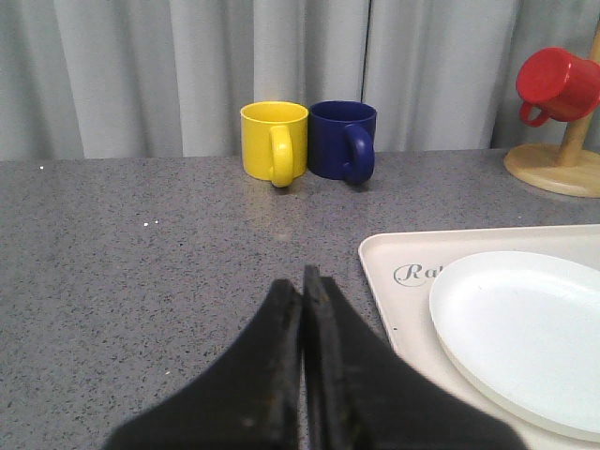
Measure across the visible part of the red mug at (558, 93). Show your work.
True size ≈ 8.3 cm
Edges: (558, 48), (558, 120)
Size in pixels = 120 - 48 = 72 px
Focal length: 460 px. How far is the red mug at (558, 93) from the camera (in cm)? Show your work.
Depth = focal length × true size / size in pixels = 460 × 8.3 / 72 = 53.0 cm
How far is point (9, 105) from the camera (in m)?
0.62
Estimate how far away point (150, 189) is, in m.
0.57
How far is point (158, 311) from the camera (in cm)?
38.1
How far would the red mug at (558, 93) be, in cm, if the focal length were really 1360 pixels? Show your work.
Depth = focal length × true size / size in pixels = 1360 × 8.3 / 72 = 156.8 cm
